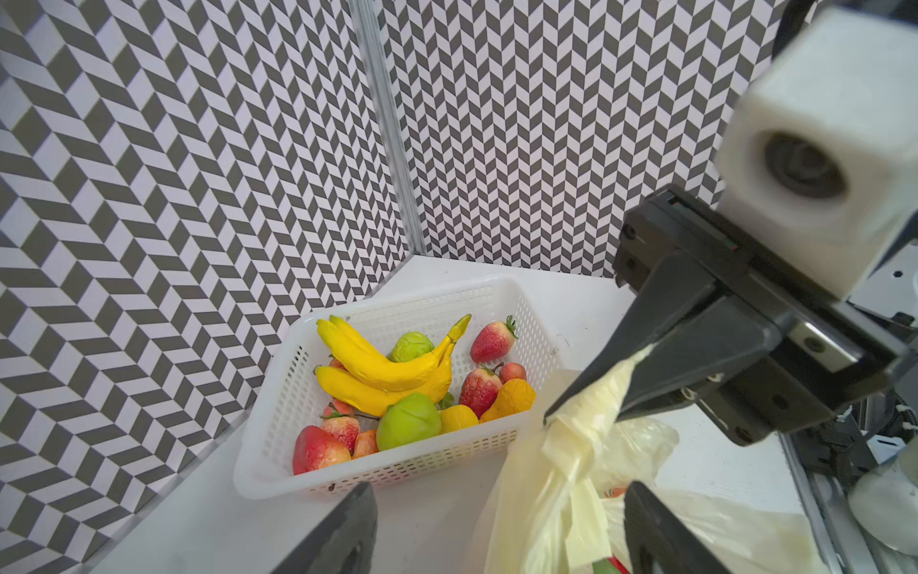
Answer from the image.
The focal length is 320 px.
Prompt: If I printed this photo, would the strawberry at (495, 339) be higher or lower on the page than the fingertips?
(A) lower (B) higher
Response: B

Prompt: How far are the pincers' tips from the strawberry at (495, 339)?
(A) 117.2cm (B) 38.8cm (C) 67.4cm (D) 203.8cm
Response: B

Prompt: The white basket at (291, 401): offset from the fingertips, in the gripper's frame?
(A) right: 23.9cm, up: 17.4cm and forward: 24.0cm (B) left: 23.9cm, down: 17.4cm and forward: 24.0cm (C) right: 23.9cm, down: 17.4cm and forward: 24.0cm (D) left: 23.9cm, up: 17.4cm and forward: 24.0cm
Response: B

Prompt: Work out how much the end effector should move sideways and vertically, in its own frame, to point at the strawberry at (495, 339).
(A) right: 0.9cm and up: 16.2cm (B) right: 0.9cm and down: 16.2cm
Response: B

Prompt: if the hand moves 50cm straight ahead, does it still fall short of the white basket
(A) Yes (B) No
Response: B

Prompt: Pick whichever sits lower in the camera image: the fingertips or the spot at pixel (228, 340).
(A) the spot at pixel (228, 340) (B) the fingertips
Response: B

